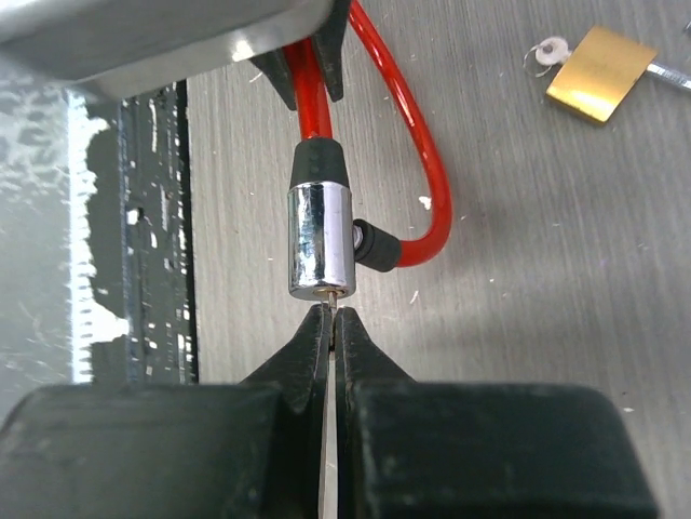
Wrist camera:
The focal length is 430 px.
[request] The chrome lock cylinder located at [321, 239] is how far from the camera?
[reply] 5.8 in
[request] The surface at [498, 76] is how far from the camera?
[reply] 11.0 in
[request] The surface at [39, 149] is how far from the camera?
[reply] 16.4 in
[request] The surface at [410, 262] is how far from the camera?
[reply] 7.8 in
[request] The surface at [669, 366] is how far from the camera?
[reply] 9.2 in
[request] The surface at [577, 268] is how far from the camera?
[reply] 10.0 in
